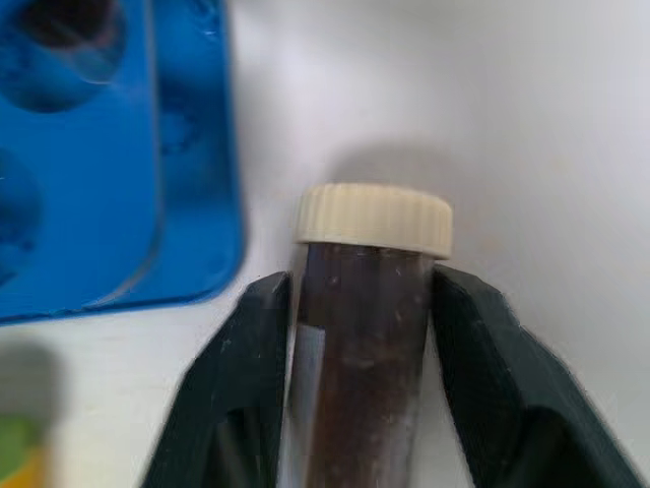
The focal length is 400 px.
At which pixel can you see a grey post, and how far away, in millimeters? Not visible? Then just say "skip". skip
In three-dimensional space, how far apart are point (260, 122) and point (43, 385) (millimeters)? From point (260, 122) to point (43, 385) it is 102mm.
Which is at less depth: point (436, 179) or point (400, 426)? Point (436, 179) and point (400, 426) differ in depth, and the closer of them is point (400, 426).
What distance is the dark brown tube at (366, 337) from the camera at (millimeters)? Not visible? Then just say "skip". Seen from the camera, the dark brown tube at (366, 337) lies at a depth of 81mm.
